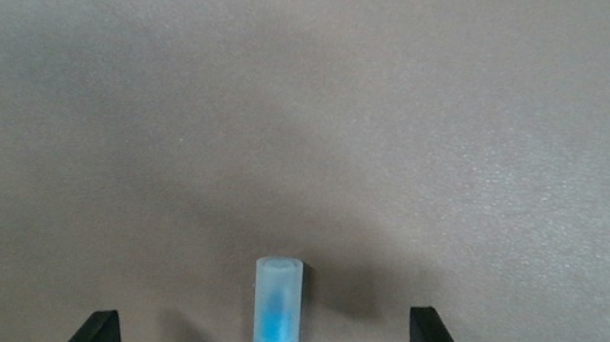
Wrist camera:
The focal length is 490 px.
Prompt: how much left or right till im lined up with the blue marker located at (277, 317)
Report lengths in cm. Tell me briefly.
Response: Just about 0.4 cm right.

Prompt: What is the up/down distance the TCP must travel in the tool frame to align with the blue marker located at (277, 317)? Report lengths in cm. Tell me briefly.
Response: It's 0.2 cm up.

